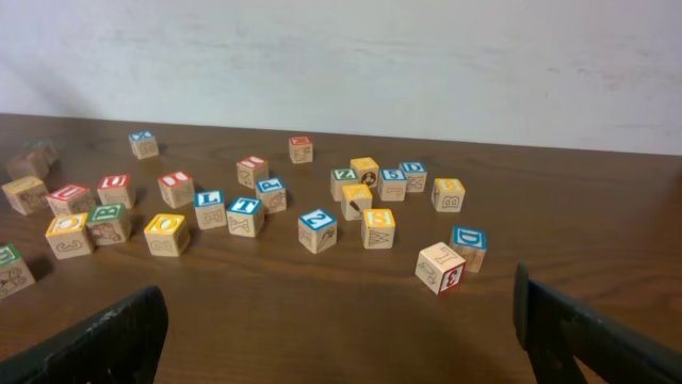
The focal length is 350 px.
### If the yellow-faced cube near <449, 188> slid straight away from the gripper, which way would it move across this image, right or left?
right

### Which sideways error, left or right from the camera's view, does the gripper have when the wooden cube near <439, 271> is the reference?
left

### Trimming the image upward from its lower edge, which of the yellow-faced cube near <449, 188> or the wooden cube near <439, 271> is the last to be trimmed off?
the yellow-faced cube

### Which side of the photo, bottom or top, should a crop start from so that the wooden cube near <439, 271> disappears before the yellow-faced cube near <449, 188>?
bottom

